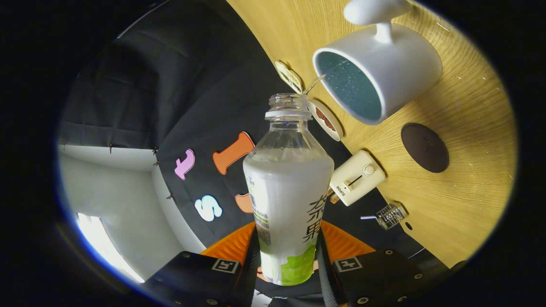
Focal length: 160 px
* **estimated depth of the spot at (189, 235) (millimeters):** 1837
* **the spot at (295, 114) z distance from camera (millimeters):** 92
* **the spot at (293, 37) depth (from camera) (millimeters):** 273
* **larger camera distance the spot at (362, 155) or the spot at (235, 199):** spot at (235, 199)
